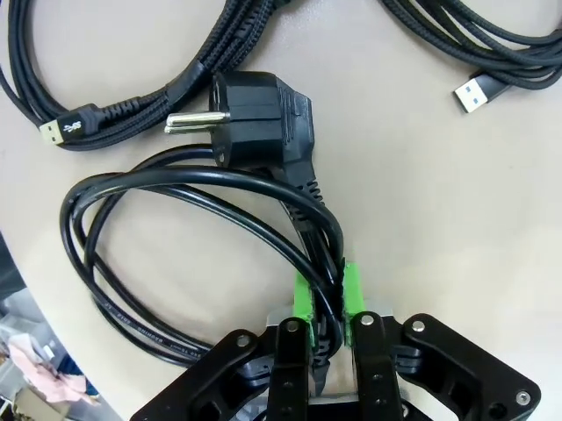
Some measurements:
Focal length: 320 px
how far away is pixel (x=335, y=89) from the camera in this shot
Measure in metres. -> It's about 0.127 m away.
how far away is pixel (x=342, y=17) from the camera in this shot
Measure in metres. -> It's about 0.114 m away.
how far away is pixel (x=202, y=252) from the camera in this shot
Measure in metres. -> It's about 0.166 m away.
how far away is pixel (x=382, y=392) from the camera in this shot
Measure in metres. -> It's about 0.071 m away.
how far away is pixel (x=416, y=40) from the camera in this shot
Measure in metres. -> It's about 0.114 m away.
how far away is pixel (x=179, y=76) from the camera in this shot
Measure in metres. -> It's about 0.118 m away.
